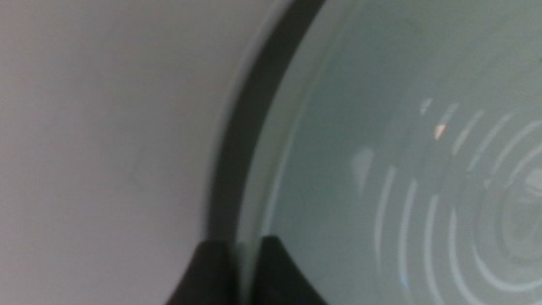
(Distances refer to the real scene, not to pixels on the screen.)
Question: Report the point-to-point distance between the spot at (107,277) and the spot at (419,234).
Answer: roughly 3.2 inches

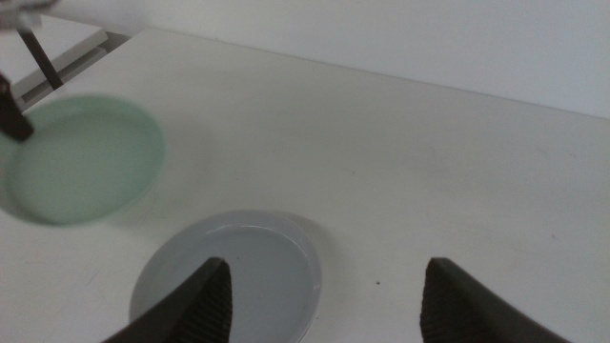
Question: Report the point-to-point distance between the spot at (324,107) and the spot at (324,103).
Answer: roughly 0.3 inches

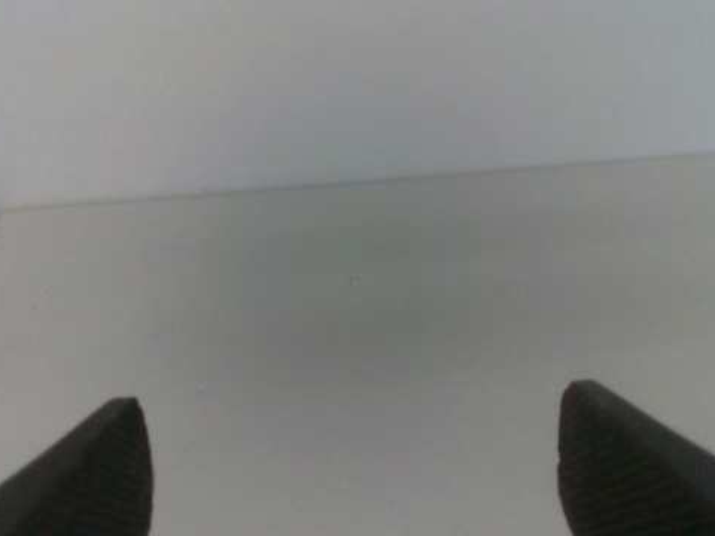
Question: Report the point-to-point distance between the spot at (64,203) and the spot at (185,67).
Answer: roughly 7.0 inches

